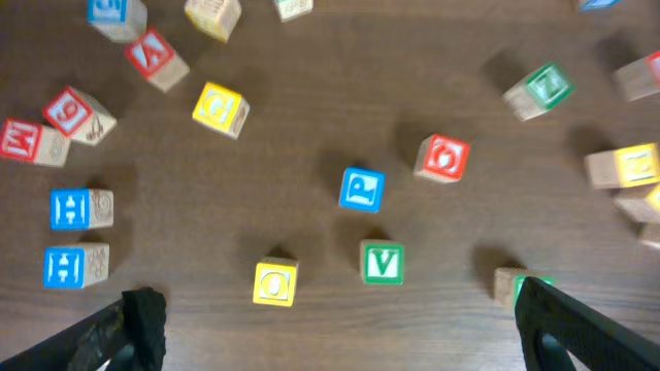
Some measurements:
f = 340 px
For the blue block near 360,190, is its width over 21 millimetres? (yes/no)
yes

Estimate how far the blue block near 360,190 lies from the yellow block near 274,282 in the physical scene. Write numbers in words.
ninety-seven millimetres

